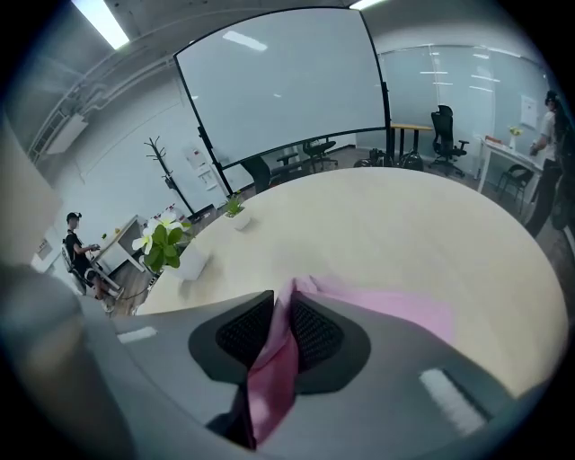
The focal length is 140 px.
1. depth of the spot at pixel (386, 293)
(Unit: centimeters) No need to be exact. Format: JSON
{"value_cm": 13}
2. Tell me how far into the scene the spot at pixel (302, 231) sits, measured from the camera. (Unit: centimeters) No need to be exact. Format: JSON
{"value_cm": 28}
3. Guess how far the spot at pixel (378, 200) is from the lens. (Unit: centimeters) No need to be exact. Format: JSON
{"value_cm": 28}
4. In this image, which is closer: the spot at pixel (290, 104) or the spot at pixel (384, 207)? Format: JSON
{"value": "spot at pixel (384, 207)"}
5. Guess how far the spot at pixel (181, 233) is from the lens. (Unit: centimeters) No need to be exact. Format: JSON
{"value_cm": 21}
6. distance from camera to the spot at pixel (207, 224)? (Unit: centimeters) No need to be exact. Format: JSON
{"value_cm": 210}
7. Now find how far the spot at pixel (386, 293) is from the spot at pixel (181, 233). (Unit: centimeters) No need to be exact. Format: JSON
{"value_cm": 33}
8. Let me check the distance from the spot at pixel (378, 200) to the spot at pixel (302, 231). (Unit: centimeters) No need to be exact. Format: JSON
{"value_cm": 20}
